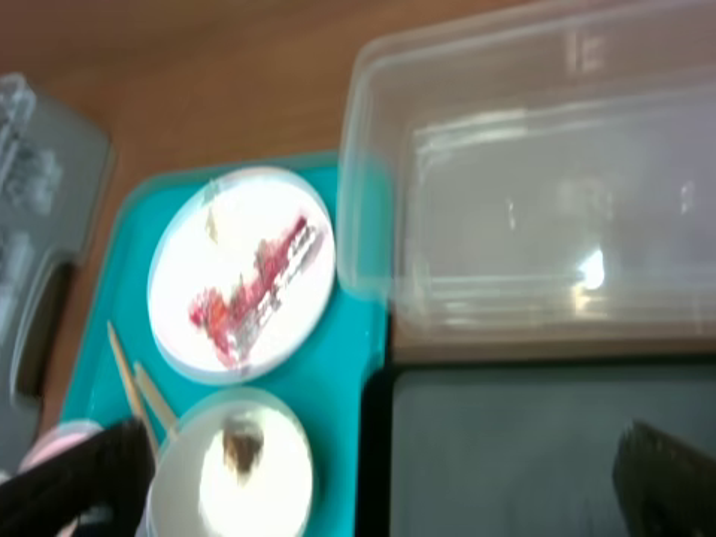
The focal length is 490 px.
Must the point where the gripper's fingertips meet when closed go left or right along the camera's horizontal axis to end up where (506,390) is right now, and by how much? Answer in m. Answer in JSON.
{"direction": "right", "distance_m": 0.097}

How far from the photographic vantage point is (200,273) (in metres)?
0.46

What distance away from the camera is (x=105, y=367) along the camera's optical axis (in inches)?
18.54

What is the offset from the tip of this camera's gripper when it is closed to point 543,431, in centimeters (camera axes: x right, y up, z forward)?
(11.7, -7.2, 21.4)

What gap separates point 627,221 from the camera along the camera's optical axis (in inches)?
13.29

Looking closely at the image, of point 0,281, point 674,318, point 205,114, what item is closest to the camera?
point 674,318

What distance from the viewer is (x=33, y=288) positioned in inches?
19.44

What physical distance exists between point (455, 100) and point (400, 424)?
0.838ft

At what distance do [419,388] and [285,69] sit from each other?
0.38 m

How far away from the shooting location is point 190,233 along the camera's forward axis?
47.3cm

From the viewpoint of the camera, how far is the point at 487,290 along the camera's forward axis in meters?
0.27

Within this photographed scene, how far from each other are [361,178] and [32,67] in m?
0.61

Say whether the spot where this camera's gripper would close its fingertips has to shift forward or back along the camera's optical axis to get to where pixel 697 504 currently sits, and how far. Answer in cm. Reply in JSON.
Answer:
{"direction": "back", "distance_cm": 2.7}

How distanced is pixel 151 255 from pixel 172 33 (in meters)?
0.30

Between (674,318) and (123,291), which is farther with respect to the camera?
(123,291)

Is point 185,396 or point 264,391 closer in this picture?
point 264,391

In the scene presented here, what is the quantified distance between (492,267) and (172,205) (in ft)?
1.12

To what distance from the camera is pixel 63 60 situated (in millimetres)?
659

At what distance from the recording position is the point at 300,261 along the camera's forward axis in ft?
1.38

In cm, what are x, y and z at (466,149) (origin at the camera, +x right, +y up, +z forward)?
(9.2, 10.1, 40.8)

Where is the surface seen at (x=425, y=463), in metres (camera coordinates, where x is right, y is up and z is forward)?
(0.047, -0.133, 0.329)

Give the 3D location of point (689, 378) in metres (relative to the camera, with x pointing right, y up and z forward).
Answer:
(0.206, -0.068, 0.289)

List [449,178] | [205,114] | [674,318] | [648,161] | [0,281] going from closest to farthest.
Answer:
[674,318] < [648,161] < [449,178] < [0,281] < [205,114]

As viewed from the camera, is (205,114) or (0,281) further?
(205,114)

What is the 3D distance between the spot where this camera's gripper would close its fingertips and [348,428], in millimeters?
278

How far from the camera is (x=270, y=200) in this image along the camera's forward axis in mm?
456

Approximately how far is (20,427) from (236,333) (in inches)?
9.31
